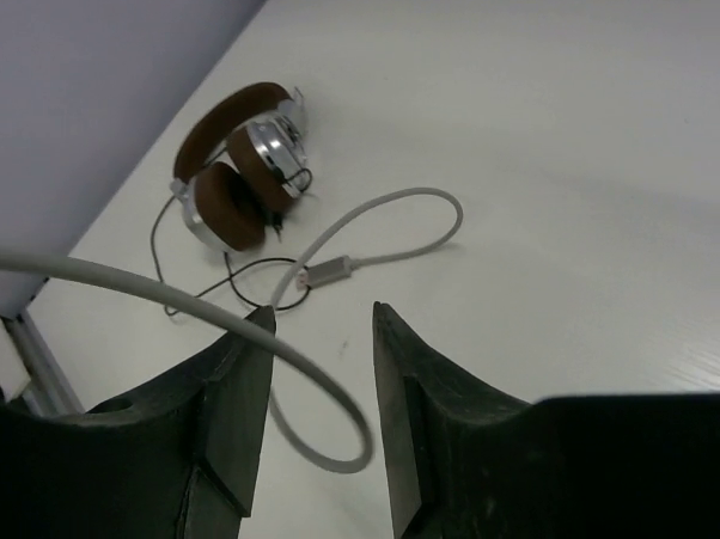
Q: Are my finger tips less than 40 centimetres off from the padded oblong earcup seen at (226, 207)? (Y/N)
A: Y.
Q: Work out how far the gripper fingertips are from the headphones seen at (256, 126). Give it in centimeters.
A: About 29.4 centimetres.
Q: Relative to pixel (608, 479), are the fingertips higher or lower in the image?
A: Higher.
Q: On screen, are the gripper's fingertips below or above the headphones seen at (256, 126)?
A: Below.
